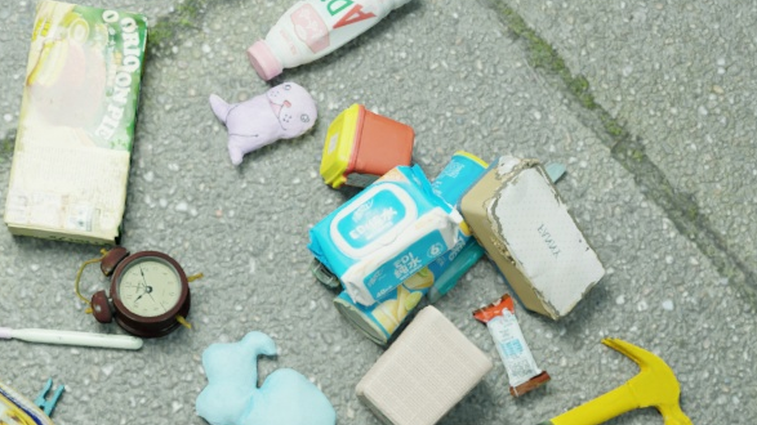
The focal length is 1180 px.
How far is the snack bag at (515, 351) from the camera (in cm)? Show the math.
Opposite edges: (490, 304), (532, 390)
Actual size parallel to the image plane ≈ 10.1 cm
Size in the image = √((532 - 490)² + (390 - 304)²) = 96 px
Depth = focal length × actual size / size in the image = 1180 × 10.1 / 96 = 124.1 cm
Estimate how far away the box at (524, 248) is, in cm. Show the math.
Opposite edges: (487, 170), (577, 304)
Actual size parallel to the image plane ≈ 16.8 cm
Size in the image = √((577 - 487)² + (304 - 170)²) = 161 px
Depth = focal length × actual size / size in the image = 1180 × 16.8 / 161 = 123.1 cm
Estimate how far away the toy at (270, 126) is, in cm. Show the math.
Opposite edges: (227, 134), (315, 101)
Actual size parallel to the image plane ≈ 9.9 cm
Size in the image = √((315 - 227)² + (134 - 101)²) = 94 px
Depth = focal length × actual size / size in the image = 1180 × 9.9 / 94 = 124.3 cm
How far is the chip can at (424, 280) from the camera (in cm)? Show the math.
Opposite edges: (488, 162), (351, 325)
Actual size parallel to the image plane ≈ 22.1 cm
Size in the image = √((488 - 351)² + (325 - 162)²) = 213 px
Depth = focal length × actual size / size in the image = 1180 × 22.1 / 213 = 122.4 cm
